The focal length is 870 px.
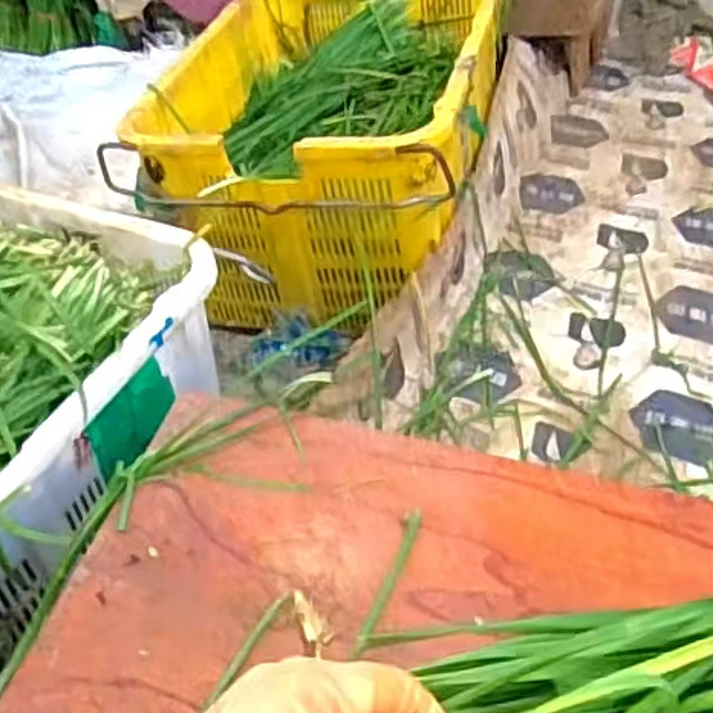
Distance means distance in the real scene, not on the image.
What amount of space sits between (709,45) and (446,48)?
84.9 centimetres

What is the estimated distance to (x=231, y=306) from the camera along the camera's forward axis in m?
1.394

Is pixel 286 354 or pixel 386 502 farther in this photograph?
pixel 286 354

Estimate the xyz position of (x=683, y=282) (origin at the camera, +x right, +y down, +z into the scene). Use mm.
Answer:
(559, -127, 1504)

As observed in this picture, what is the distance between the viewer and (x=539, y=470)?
0.726 meters

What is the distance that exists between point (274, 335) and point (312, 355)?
0.221 feet

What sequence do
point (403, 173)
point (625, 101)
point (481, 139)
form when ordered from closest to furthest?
point (403, 173) → point (481, 139) → point (625, 101)

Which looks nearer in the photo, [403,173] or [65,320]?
[65,320]

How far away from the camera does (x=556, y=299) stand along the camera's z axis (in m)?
1.449

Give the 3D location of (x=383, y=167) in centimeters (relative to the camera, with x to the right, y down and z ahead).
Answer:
(3.5, -24.7, 114.1)

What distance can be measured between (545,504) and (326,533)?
0.576 feet

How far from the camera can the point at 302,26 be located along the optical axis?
1.773m

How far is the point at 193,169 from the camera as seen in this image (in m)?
1.242

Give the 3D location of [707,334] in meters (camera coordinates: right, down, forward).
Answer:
(0.555, -0.035, 1.392)

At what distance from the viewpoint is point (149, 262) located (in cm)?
103.2

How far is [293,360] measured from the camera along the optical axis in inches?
53.76

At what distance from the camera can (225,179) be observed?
122.2 cm

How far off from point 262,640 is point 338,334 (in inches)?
31.27

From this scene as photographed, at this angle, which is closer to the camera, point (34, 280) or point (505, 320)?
point (34, 280)

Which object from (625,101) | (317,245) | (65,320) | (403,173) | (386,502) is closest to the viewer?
(386,502)

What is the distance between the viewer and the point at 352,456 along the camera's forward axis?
0.729 metres

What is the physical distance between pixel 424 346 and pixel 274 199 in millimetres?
299

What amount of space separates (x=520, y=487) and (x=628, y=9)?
6.082ft
